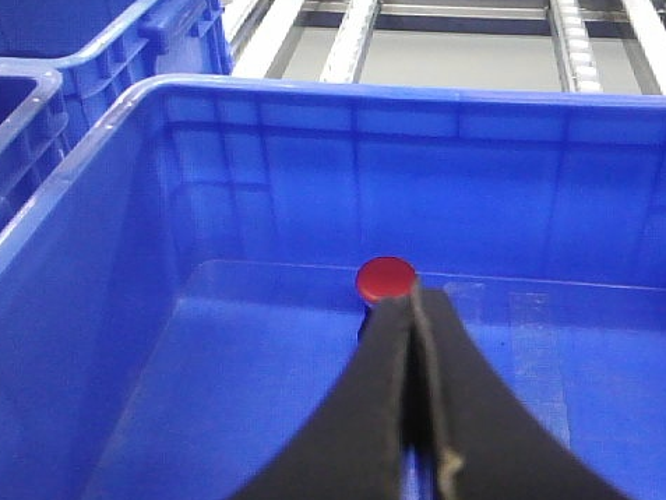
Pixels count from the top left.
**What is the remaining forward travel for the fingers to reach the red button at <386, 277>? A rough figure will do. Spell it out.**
Twenty-eight centimetres

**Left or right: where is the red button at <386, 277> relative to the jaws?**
Left

